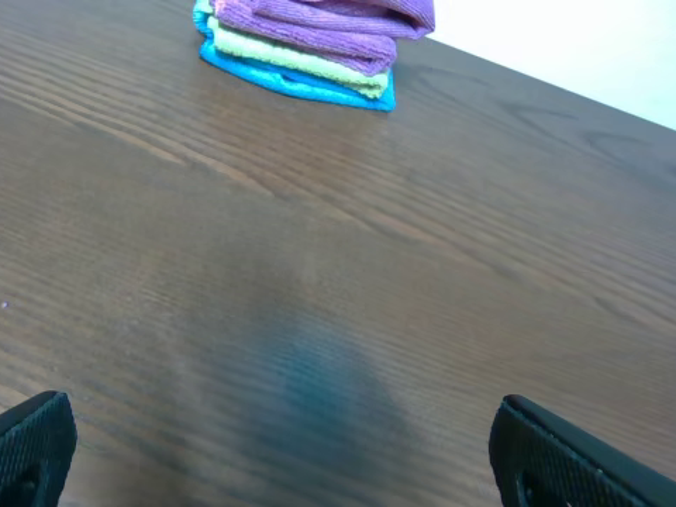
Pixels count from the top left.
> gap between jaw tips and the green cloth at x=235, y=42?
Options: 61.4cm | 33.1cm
33.1cm
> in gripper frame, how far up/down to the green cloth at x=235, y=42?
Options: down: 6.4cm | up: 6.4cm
up: 6.4cm
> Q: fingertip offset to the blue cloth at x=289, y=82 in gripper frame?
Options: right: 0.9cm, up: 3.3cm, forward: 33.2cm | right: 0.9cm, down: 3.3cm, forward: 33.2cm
right: 0.9cm, up: 3.3cm, forward: 33.2cm
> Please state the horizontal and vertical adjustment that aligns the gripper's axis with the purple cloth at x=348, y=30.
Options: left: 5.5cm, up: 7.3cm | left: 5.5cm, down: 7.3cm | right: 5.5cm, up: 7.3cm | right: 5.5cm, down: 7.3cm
right: 5.5cm, up: 7.3cm
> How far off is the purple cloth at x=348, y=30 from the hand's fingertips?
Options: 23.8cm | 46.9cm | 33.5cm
33.5cm
